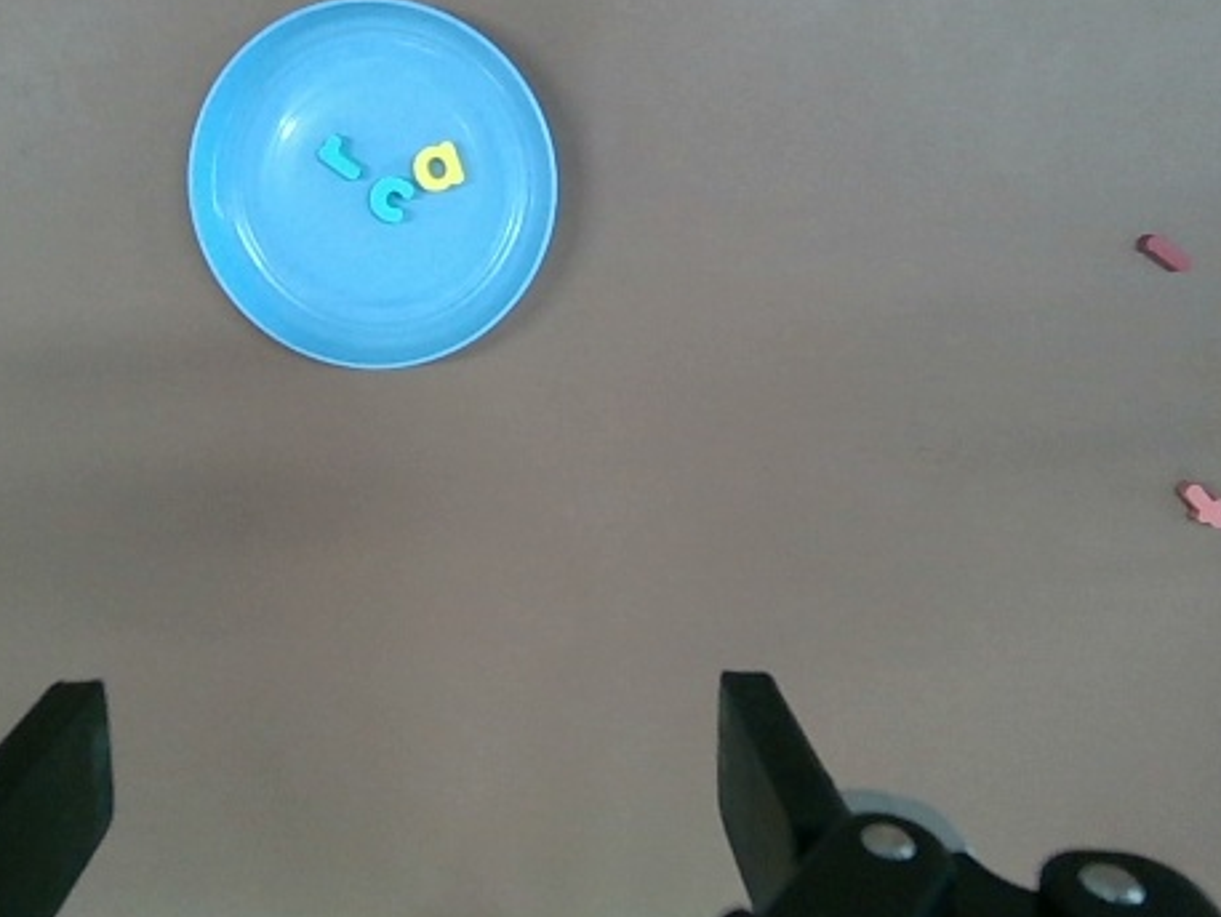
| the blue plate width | 0.199 m |
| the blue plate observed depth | 0.571 m |
